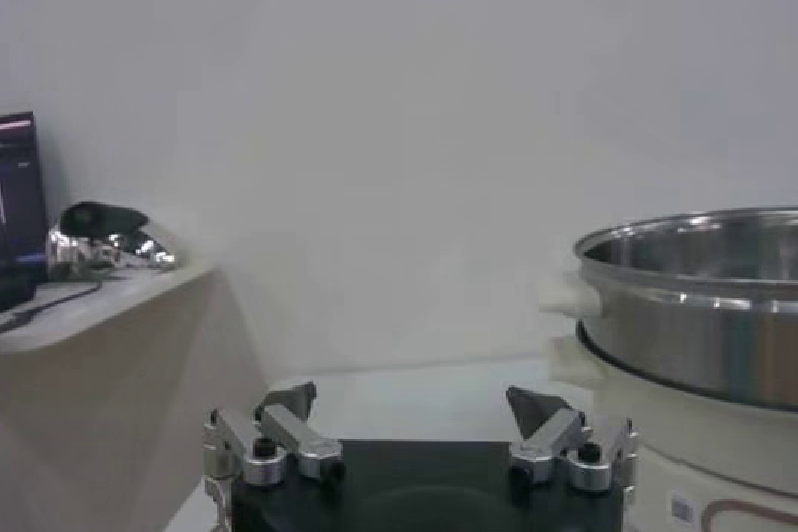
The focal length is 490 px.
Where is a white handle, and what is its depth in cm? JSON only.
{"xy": [569, 297], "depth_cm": 38.0}
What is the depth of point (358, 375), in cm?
76.6
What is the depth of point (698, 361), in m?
0.298
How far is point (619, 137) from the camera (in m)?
0.685
